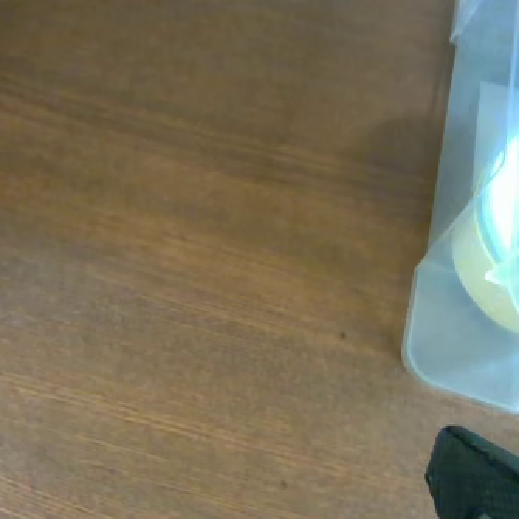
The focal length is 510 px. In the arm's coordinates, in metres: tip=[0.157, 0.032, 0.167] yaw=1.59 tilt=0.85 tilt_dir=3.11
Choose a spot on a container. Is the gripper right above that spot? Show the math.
Container: pixel (471, 323)
Where the gripper would land: (173, 477)
Offset right in the image ~ 0.178 m
Offset up in the image ~ 0.088 m
Image right, in the arm's axes = (cos(yaw), sin(yaw)) = (cos(1.59), sin(1.59)) = (-0.019, 1.000)
Image up, in the arm's axes = (-sin(yaw), cos(yaw)) = (-1.000, -0.019)
Move = offset right * image right + offset up * image up = 0.178 * (-0.019, 1.000) + 0.088 * (-1.000, -0.019) = (-0.091, 0.176) m
Goal = tip + move = (0.157, 0.032) + (-0.091, 0.176) = (0.066, 0.208) m
Length of the move = sqrt((-0.091)**2 + 0.176**2) = 0.198 m
Lined up (within 0.02 m)? 0.198 >= 0.02, so no
